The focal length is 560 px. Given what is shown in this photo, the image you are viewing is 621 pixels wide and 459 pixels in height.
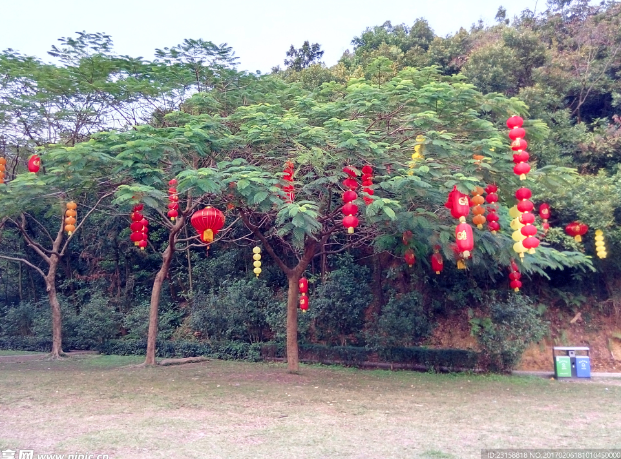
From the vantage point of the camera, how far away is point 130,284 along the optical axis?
16.9 m

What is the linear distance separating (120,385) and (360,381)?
4.22 m

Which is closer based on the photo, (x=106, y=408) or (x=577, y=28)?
(x=106, y=408)

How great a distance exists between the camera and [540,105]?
47.2 feet

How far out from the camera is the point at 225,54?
34.9 feet

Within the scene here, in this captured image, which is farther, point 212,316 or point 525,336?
point 212,316

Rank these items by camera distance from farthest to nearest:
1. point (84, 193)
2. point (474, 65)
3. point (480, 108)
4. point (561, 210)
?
point (474, 65) > point (561, 210) > point (84, 193) > point (480, 108)

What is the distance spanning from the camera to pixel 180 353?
46.0ft

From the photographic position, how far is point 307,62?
2056cm

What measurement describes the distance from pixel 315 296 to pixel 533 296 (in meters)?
5.21

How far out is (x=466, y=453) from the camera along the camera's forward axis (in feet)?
17.1

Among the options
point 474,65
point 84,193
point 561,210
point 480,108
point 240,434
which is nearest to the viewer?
point 240,434

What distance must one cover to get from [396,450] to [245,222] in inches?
218

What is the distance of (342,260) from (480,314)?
11.2ft

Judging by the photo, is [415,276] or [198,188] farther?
[415,276]

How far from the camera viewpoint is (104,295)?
56.0ft

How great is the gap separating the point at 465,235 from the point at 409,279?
660 centimetres

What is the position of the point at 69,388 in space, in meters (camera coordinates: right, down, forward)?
(-3.84, 2.54, 8.85)

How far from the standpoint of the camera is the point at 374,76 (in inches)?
425

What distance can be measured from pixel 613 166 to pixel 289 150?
9247mm

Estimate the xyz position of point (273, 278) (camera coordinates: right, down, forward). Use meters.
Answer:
(-1.01, 1.35, 15.30)

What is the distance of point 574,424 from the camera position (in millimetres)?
6650

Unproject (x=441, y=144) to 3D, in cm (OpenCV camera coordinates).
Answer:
(178, -116, 760)
